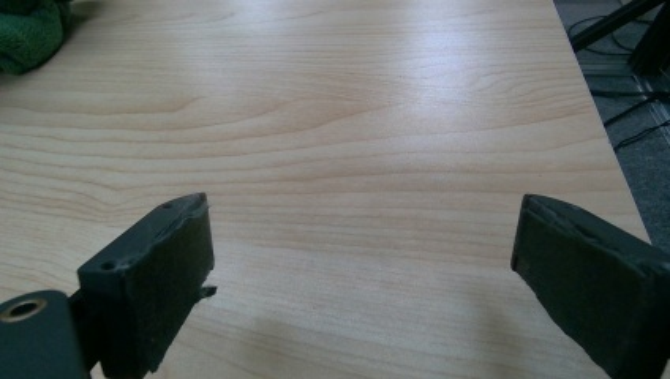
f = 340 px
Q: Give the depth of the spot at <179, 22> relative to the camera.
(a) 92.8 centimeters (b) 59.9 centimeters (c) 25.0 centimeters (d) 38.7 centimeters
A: (c)
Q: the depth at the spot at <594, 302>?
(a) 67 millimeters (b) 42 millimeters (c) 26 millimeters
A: (a)
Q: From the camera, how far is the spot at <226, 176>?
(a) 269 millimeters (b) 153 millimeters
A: (b)
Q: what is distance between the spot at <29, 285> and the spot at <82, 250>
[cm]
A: 2.0 centimeters.
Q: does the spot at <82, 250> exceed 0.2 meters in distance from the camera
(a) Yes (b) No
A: (b)
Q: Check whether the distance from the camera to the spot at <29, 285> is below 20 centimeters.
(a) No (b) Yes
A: (b)
